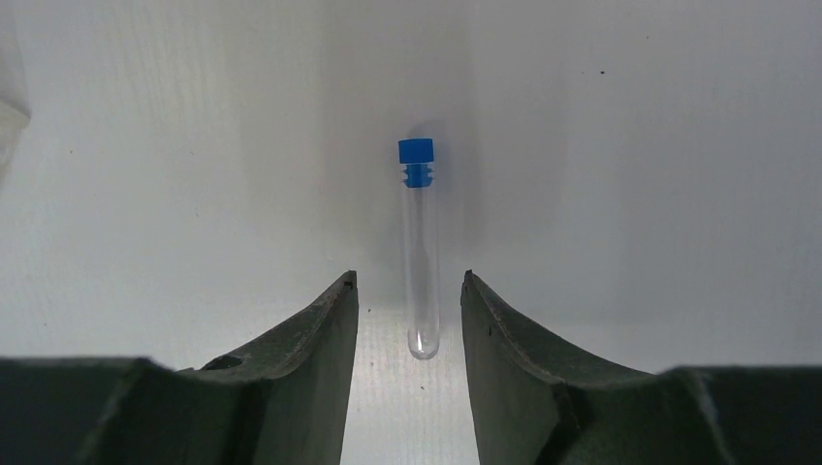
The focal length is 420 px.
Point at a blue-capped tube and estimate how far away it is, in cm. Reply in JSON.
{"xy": [421, 256], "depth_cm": 16.4}
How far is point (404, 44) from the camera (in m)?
0.152
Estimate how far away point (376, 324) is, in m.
0.170
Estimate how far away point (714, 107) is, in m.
0.146
